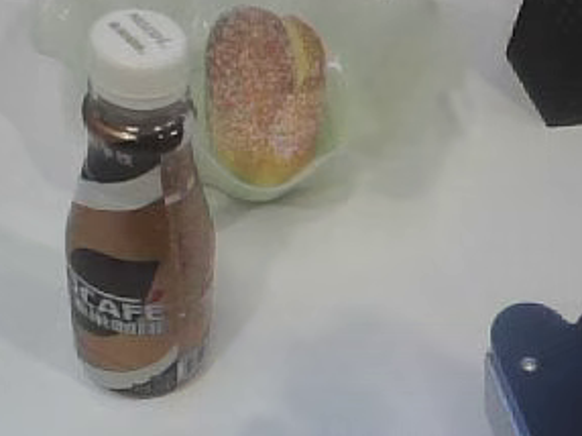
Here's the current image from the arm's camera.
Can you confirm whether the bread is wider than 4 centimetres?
Yes
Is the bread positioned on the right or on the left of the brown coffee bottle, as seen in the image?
Right
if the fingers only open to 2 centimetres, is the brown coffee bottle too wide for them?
Yes
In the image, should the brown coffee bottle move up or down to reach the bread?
Up
